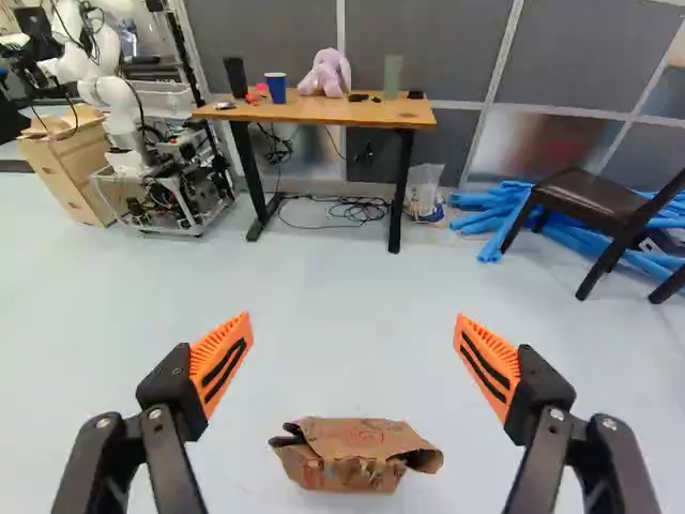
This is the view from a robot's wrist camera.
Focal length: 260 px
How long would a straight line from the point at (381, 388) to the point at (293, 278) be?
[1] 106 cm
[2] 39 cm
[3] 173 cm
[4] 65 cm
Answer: [4] 65 cm
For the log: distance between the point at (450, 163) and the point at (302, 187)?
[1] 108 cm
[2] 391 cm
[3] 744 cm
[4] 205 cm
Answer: [1] 108 cm
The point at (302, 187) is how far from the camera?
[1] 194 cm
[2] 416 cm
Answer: [1] 194 cm
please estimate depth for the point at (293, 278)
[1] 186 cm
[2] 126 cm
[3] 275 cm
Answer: [2] 126 cm
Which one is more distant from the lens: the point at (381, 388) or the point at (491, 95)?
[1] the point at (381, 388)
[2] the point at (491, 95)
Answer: [2] the point at (491, 95)
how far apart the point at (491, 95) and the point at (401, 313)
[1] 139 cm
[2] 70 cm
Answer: [1] 139 cm
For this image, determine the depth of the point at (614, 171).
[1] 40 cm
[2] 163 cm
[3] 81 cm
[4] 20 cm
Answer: [2] 163 cm
